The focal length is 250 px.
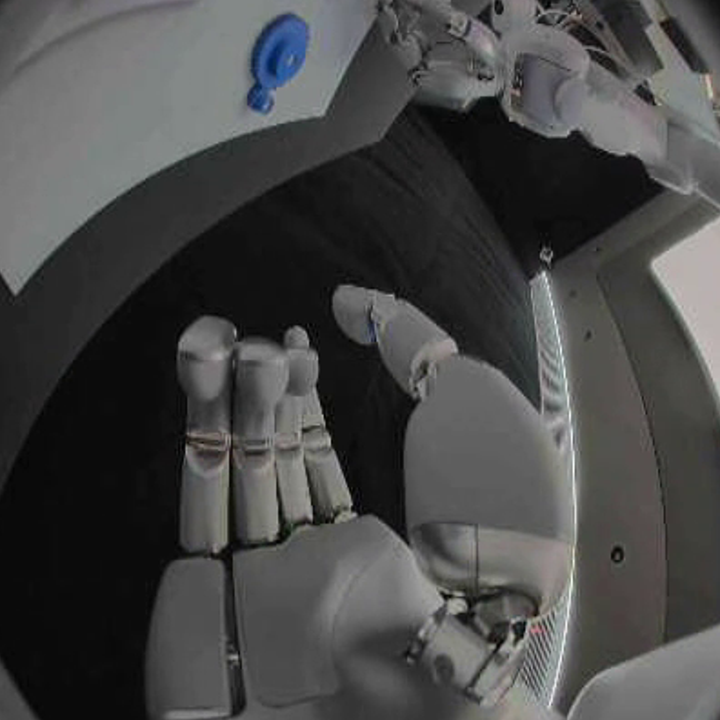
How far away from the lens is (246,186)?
0.975ft

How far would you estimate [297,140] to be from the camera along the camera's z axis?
0.325 meters

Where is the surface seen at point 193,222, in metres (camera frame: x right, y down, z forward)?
(-0.201, -0.137, 0.242)

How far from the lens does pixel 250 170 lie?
0.278 metres

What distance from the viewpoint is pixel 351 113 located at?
0.392 metres

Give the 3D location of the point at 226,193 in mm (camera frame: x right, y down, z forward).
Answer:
(-174, -177, 267)

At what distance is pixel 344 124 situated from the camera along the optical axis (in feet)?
1.339

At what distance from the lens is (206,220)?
26.6cm

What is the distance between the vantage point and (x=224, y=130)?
0.178 meters

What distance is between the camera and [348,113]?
1.255 ft

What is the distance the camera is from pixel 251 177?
293mm
